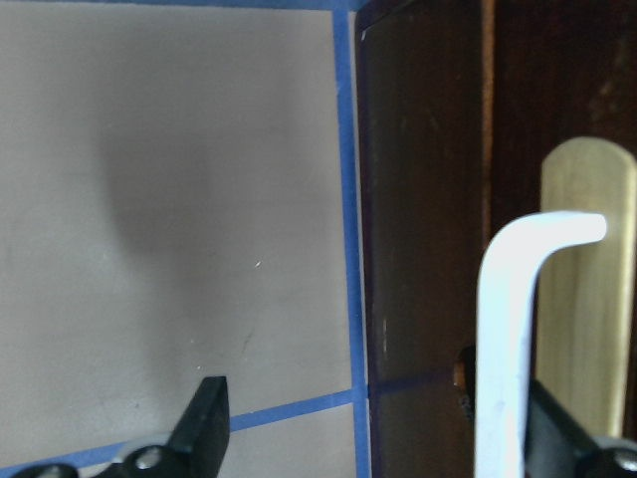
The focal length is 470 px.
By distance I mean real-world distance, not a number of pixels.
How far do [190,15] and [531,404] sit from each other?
231 millimetres

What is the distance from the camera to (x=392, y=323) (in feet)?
0.86

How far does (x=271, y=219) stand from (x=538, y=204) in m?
0.16

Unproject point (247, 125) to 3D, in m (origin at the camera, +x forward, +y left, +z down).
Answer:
(0.256, 0.044, -0.062)

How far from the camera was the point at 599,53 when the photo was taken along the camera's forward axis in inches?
4.89

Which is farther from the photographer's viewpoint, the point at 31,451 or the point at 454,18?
the point at 31,451

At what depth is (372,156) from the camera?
260mm

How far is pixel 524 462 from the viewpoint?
129mm

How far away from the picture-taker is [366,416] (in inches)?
12.39

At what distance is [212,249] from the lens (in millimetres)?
263

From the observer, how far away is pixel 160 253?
25.5cm

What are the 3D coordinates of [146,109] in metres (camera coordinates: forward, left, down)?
(0.239, 0.092, -0.066)

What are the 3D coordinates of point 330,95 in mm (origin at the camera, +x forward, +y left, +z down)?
(268, -2, -82)

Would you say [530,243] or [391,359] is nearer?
[530,243]

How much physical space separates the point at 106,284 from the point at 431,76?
194 mm

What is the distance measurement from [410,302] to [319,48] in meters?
0.15

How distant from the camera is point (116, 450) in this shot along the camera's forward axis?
0.880 ft

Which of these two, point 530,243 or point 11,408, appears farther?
point 11,408

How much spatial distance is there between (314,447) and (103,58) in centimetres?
26.3

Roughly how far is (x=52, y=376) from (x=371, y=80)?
0.23 m

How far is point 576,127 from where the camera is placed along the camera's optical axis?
0.13 metres

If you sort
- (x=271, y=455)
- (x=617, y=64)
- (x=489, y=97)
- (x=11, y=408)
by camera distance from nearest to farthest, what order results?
(x=617, y=64) → (x=489, y=97) → (x=11, y=408) → (x=271, y=455)

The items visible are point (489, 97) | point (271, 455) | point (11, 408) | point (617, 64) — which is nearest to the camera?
point (617, 64)
